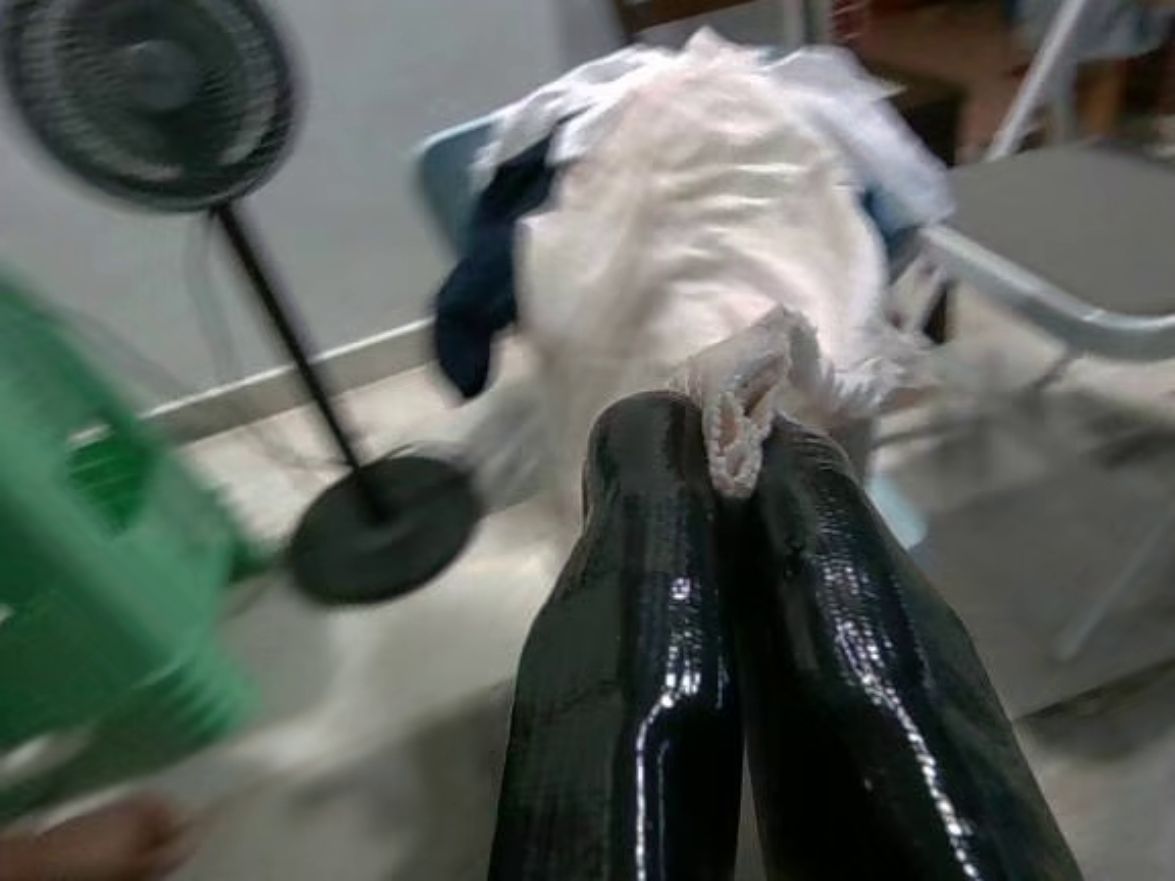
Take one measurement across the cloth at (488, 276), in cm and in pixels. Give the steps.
Real size ≈ 20.3 cm
Opposite edges: (447, 376), (549, 135)
Apparent size = √((549 − 447)² + (376 − 135)²) = 262 px
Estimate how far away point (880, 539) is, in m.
0.07
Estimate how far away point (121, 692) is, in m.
0.95
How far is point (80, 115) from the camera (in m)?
0.81
